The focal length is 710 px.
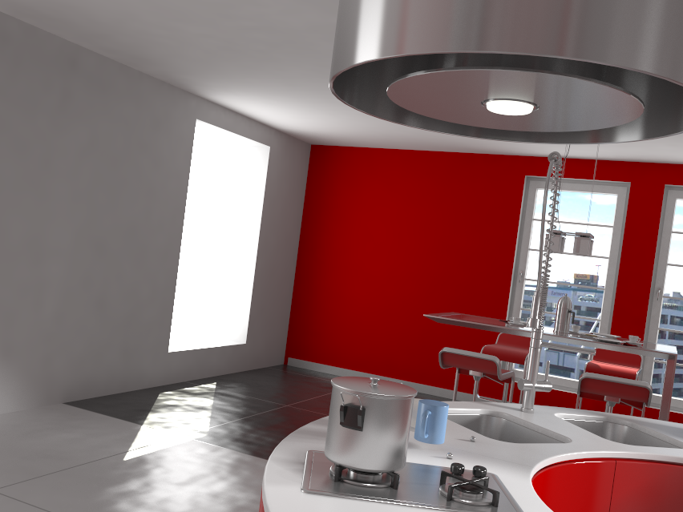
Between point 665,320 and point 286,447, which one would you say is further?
point 665,320

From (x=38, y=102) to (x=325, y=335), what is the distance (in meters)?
4.31

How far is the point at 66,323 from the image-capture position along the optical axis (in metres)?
5.20

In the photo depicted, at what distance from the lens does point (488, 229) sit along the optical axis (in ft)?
24.3

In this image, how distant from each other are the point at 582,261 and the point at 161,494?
4967 mm

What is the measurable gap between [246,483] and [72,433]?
1306mm

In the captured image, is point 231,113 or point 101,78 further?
point 231,113

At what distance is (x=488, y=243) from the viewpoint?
7.41 m

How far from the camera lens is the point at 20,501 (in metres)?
3.35

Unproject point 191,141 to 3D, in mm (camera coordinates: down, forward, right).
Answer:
(-1017, 6318, -1327)

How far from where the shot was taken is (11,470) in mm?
3730

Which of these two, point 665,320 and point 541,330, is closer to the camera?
point 541,330

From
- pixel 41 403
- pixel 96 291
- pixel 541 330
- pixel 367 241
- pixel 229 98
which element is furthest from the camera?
pixel 367 241

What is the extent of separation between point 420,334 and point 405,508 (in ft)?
20.8

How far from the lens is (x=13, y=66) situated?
180 inches

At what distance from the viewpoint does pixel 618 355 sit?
19.6 feet

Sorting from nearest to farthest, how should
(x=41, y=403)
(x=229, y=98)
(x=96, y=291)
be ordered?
(x=41, y=403) < (x=96, y=291) < (x=229, y=98)

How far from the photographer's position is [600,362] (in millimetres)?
5927

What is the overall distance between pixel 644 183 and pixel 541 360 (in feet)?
6.54

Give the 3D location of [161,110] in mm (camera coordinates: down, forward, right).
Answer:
(-1203, 5908, -1494)

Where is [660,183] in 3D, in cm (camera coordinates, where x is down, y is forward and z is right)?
(-68, 677, 301)

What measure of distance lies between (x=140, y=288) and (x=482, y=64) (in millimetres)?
5167

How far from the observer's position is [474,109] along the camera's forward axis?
1333mm
